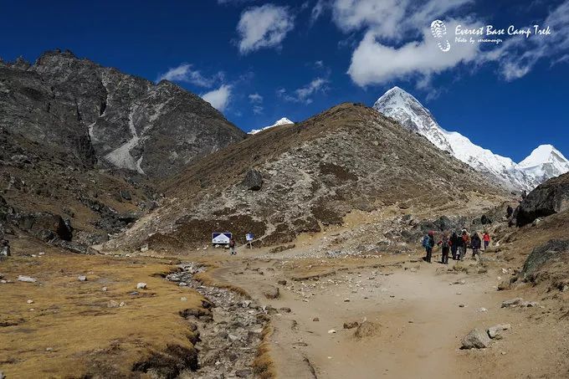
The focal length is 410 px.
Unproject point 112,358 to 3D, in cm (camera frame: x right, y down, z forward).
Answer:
(-641, 630, 1545)

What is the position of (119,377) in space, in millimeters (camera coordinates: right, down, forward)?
(-5778, 6583, 14500)

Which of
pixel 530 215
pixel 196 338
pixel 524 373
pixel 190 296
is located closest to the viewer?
pixel 524 373

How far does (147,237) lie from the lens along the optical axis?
69438 millimetres

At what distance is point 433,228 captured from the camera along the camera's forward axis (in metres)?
52.4

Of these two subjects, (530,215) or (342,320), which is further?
(530,215)

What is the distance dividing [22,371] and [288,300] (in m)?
16.9

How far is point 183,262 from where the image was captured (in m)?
54.2

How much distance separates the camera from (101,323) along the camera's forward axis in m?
20.5

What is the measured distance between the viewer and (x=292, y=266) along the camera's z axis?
42875mm

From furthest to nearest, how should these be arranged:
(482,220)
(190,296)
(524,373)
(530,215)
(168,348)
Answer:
(482,220)
(530,215)
(190,296)
(168,348)
(524,373)

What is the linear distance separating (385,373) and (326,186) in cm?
6418

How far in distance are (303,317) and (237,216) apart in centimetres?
4688

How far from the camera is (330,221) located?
6850cm

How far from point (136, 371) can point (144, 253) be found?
52.4 m

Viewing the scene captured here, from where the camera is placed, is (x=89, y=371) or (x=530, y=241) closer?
(x=89, y=371)

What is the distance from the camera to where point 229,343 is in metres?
20.6

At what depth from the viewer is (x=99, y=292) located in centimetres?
3092

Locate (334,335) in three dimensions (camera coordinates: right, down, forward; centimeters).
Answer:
(240, 702, 2000)

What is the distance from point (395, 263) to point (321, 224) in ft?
102

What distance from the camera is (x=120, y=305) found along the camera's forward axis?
85.1 ft

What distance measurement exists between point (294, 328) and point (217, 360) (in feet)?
15.0

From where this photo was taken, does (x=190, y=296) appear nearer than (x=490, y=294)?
No
